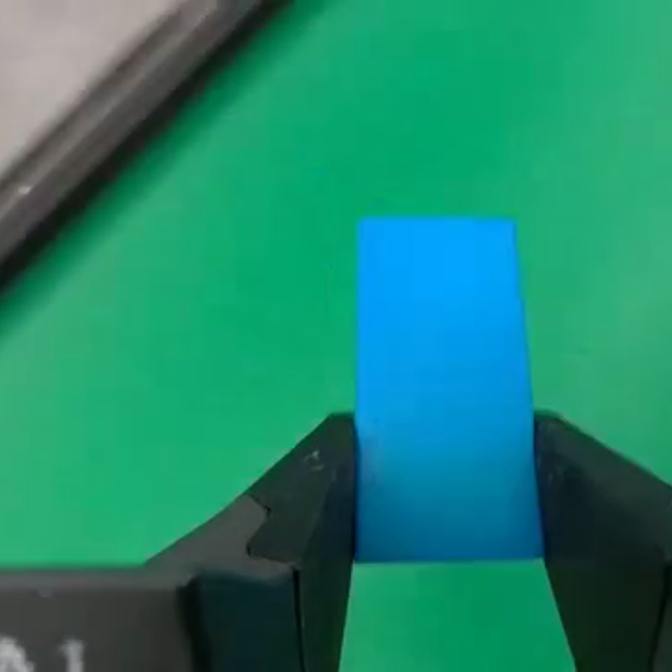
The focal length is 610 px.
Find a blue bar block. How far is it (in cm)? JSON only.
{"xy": [445, 411], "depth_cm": 10.5}
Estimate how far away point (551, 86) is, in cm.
25.7
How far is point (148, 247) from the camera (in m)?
0.265
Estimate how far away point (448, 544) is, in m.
0.096
